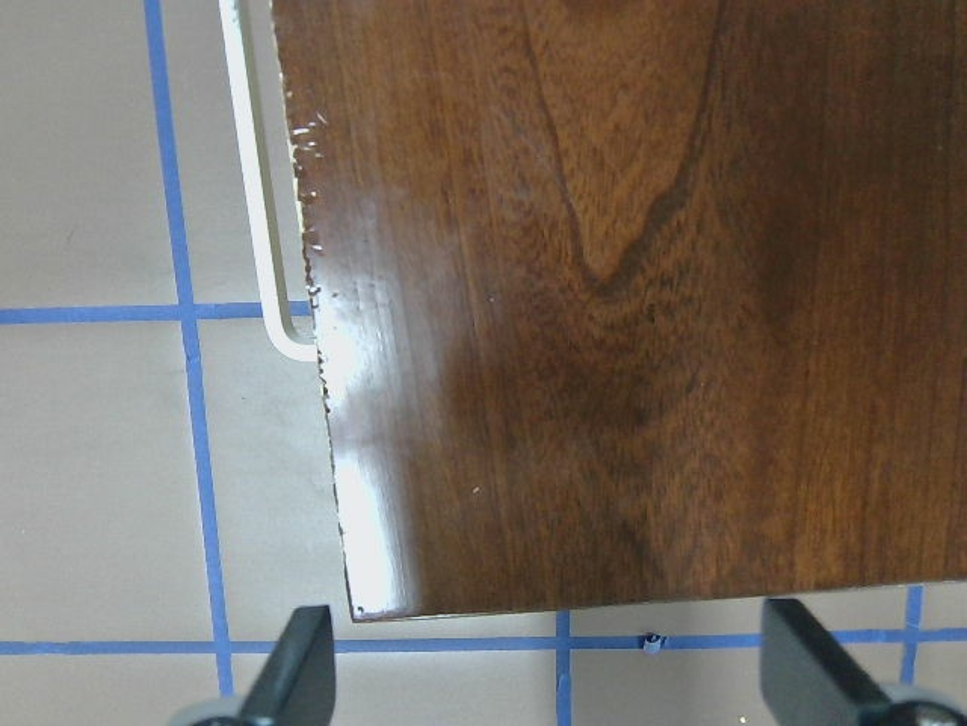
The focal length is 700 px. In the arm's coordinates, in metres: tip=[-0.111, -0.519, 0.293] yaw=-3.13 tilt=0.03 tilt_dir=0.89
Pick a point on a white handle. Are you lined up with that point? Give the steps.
White handle: pixel (257, 180)
Going straight down, the gripper lands at: (529, 491)
Gap right in the picture: about -0.107 m
Gap up in the picture: about 0.117 m
Picture right, in the arm's axes = (cos(yaw), sin(yaw)) = (cos(-3.13), sin(-3.13)) = (-1.000, -0.012)
Picture up, in the arm's axes = (-sin(yaw), cos(yaw)) = (0.012, -1.000)
Move = gap right * picture right + gap up * picture up = -0.107 * (-1.000, -0.012) + 0.117 * (0.012, -1.000) = (0.108, -0.116) m
Target = tip + move = (-0.111, -0.519) + (0.108, -0.116) = (-0.003, -0.635) m
Distance to move = sqrt(0.108^2 + (-0.116)^2) = 0.158 m
Lined up (within 0.02 m)? 0.158 >= 0.02, so no
